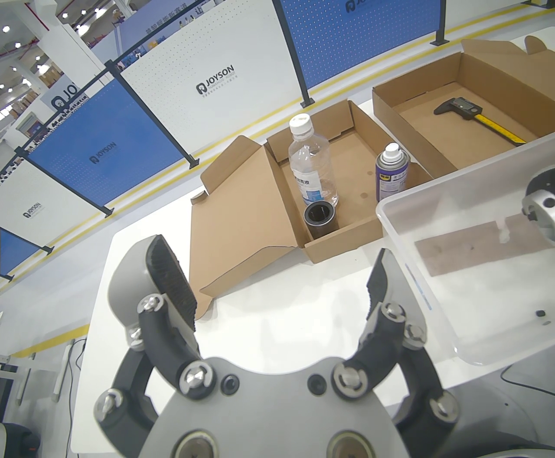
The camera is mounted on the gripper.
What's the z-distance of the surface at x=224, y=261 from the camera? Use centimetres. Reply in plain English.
Seen from the camera, the surface at x=224, y=261 lies at a depth of 40.8 cm.

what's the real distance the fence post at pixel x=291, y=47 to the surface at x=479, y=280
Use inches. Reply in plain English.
The estimated distance from the surface at x=479, y=280 to the fence post at pixel x=291, y=47 is 94.2 in.

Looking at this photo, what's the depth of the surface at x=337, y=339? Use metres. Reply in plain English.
The range from the camera to the surface at x=337, y=339 is 0.298 m.

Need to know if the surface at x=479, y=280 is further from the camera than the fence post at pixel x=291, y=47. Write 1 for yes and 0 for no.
0

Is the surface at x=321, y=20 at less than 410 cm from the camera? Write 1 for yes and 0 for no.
1

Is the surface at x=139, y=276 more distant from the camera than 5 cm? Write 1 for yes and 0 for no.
1

